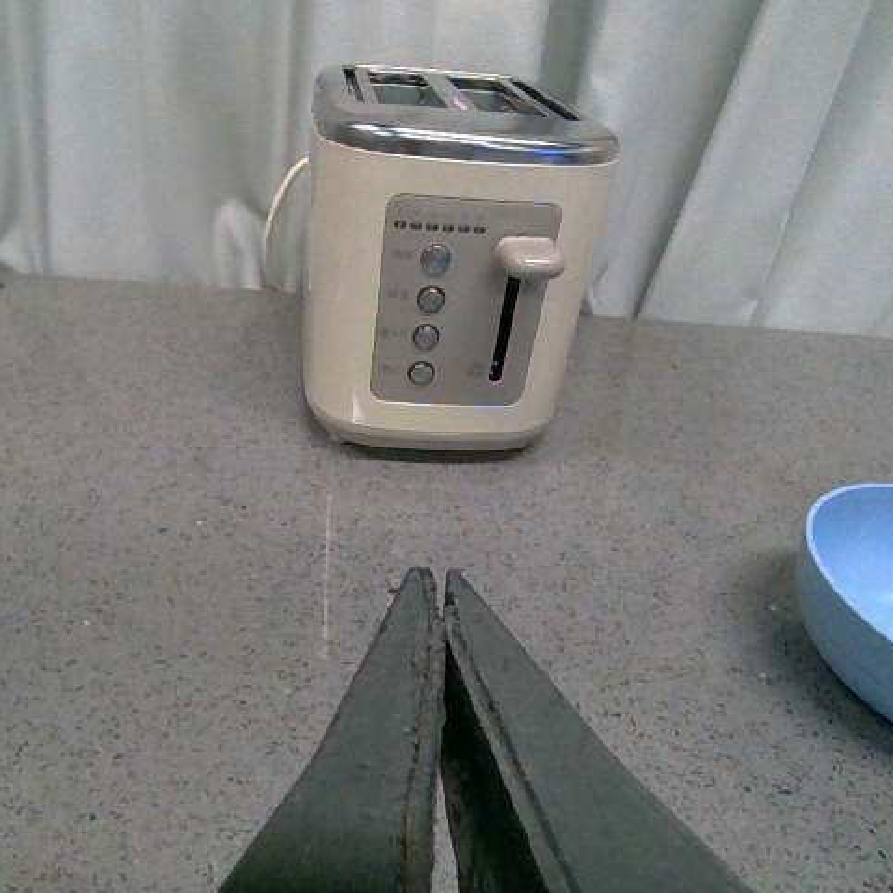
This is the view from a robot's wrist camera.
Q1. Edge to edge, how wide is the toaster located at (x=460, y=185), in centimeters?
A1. Just about 15.1 cm.

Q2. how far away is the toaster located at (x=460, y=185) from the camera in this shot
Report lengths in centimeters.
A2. It's about 35.6 cm away.

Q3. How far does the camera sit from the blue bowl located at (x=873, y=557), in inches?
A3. That's 14.4 in.

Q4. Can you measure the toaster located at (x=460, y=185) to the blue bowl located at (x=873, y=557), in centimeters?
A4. Just about 27.5 cm.

